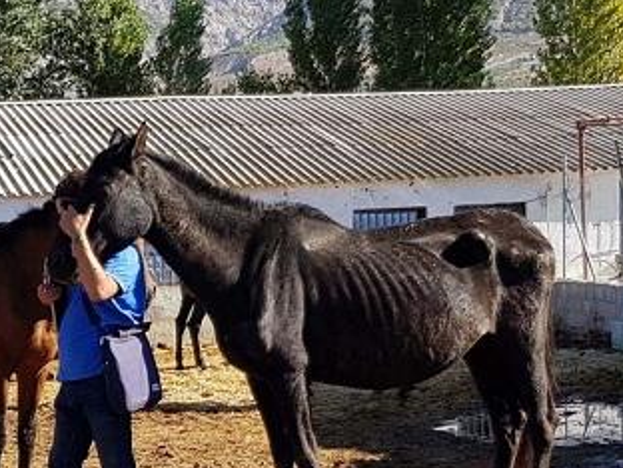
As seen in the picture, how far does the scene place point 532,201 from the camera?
22.4 meters

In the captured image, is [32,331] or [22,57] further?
[22,57]

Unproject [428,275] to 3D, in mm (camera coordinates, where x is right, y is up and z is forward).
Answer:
(583, -208, 6519)

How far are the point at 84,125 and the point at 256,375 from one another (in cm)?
1912

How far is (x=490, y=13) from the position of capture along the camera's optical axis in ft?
130

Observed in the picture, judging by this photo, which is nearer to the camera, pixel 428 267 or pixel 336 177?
pixel 428 267

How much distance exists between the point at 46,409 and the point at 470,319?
6.86 meters

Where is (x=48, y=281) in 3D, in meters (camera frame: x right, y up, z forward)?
(-1.20, -0.21, 5.75)

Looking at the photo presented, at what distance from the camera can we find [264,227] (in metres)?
6.20

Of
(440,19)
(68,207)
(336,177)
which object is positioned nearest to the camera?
(68,207)

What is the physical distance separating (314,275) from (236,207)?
524 mm

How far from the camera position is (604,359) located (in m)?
14.0

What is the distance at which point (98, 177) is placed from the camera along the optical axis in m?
5.68

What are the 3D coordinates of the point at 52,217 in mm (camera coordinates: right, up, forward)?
(-1429, 96, 6976)

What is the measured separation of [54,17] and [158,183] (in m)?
37.3

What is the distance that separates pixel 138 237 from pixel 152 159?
1.49ft

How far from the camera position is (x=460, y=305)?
21.4 ft

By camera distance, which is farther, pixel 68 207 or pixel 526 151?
pixel 526 151

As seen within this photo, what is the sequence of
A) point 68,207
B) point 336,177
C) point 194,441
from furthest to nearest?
1. point 336,177
2. point 194,441
3. point 68,207

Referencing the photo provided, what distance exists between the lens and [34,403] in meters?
7.18

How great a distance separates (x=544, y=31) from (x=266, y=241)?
38663 mm

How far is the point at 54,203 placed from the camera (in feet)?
20.7

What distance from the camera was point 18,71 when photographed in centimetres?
4082
